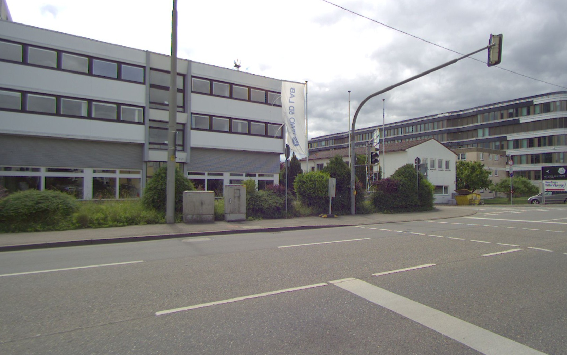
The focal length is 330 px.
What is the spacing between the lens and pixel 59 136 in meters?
27.9

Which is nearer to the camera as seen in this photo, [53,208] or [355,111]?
[53,208]

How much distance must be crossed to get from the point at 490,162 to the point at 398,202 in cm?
5580

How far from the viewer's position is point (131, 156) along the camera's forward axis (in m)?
30.9

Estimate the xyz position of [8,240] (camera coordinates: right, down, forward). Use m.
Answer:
(-6.72, 1.49, 8.38)

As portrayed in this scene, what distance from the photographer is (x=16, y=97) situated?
101 feet

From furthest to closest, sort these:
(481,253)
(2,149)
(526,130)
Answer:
(526,130) > (2,149) > (481,253)

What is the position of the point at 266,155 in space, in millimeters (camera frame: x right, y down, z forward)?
(-1952, -2439, 38497)

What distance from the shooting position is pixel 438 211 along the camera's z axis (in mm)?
17957

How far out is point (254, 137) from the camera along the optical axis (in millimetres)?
36720

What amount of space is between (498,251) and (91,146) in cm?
3087

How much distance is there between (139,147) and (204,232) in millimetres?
23915

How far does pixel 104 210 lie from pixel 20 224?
227 centimetres

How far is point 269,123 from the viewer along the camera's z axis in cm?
4107

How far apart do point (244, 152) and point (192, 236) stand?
91.0 feet

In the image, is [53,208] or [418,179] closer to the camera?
[53,208]

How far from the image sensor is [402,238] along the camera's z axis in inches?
347

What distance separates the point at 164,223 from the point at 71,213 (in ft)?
9.70

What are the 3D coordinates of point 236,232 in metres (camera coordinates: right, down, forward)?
(-1.46, 1.65, 10.44)

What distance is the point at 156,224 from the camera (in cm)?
1108

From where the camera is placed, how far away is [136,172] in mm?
31184

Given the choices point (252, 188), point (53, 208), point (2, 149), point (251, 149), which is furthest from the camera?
point (251, 149)

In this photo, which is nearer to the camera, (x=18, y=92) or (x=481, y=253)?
(x=481, y=253)
